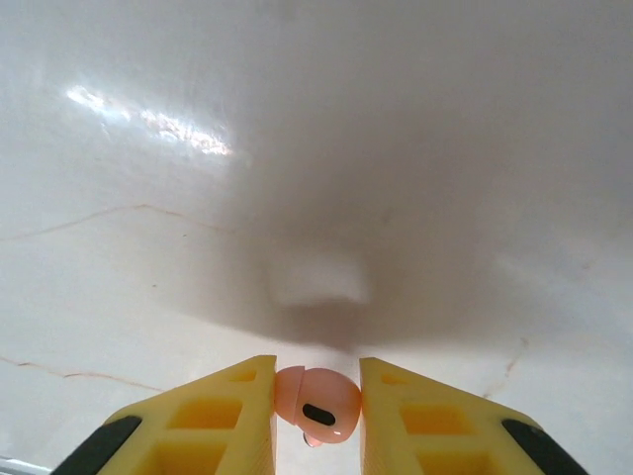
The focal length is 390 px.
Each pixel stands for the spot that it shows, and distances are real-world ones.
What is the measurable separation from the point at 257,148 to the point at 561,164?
55mm

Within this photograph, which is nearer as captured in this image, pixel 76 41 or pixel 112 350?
pixel 76 41

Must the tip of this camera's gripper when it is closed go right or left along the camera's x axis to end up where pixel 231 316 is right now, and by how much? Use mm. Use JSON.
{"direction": "left", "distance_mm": 22}

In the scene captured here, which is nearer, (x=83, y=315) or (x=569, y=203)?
(x=569, y=203)

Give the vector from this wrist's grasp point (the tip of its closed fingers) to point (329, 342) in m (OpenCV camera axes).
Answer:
(0.003, -0.006, 0.008)

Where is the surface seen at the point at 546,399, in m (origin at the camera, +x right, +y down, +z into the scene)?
(0.066, 0.047, 0.109)

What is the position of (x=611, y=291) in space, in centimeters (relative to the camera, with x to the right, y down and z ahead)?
(6.6, 1.2, 8.5)

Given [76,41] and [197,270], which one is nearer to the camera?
[76,41]

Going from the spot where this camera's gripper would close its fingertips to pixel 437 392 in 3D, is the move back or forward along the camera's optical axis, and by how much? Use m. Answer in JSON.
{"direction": "back", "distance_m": 0.021}

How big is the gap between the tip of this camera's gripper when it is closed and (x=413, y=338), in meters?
0.026

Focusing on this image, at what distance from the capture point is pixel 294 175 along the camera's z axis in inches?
2.93

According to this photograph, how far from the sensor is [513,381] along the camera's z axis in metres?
0.106

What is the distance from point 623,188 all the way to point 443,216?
0.033 metres

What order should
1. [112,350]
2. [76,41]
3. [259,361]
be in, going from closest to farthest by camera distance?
1. [76,41]
2. [259,361]
3. [112,350]

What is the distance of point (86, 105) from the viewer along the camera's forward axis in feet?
0.227

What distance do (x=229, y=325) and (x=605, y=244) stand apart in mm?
87

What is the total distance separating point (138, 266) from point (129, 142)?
3.1cm

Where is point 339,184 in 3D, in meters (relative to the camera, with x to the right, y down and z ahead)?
(0.005, -0.010, 0.075)

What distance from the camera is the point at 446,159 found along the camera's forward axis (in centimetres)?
7.0

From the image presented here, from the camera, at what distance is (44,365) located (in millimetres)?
116

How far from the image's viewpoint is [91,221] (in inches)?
3.30

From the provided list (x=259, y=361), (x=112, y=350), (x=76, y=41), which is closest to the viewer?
(x=76, y=41)

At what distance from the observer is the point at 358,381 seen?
110 mm

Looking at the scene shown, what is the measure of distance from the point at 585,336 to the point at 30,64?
0.428ft

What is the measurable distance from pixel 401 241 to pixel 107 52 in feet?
0.210

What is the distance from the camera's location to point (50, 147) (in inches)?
2.93

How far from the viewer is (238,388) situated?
0.074 meters
